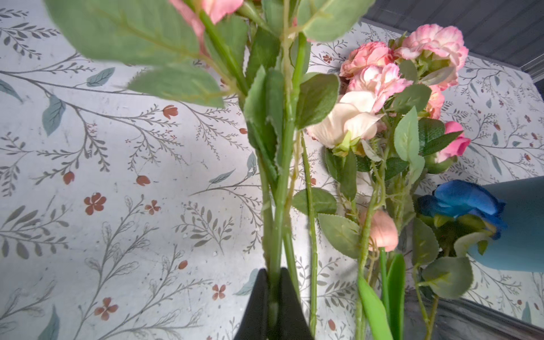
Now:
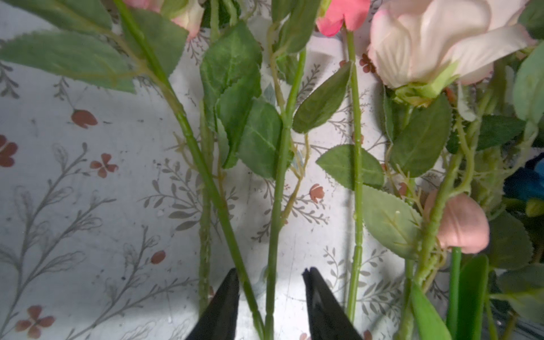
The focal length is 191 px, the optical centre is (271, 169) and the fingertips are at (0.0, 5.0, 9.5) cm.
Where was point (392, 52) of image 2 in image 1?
[320, 131]
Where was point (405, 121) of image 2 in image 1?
[342, 167]
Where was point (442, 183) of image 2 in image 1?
[369, 202]
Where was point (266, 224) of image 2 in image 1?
[252, 241]
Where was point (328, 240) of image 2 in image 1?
[296, 251]
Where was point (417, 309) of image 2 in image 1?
[362, 294]
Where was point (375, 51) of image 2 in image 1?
[311, 131]
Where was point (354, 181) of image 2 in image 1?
[309, 210]
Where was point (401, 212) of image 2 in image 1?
[345, 225]
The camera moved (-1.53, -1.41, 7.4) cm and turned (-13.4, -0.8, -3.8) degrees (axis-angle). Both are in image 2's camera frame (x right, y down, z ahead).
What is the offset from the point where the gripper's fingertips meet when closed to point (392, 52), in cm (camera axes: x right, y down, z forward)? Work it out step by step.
Match in image 1: (320, 131)
Lens distortion: small
Without the rotation = (320, 131) rotated by (13.4, 0.8, 3.8) degrees = (331, 85)
Shift in x = 331 - 392 = -61 px
Pixels from centre = 331 - 271 = 60 px
Depth = (focal length · move right - pixels from centre · move ahead) / shift = (191 · (-1.53) - 60 · 7.4) / (-61) = (-292.23 - 444) / (-61) = -736.23 / (-61) = 12.1 cm
Right of the camera ≈ 7.7 cm
Down from the camera ≈ -7.0 cm
Offset = (right, down, depth) - fingertips = (7.7, -7.0, 12.1) - (0.0, 5.0, 9.5) = (7.7, -12.0, 2.6) cm
Between the fingers? no
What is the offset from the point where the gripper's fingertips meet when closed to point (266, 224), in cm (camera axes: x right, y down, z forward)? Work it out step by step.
Match in image 1: (252, 241)
Lens distortion: small, but non-square pixels can throw off triangulation
Depth by eye ≈ 12.4 cm
Right of the camera ≈ -0.4 cm
Down from the camera ≈ 3.4 cm
Offset = (right, down, depth) - fingertips = (-0.4, 3.4, 12.4) - (0.0, 5.0, 9.5) = (-0.4, -1.6, 2.9) cm
Between the fingers? no
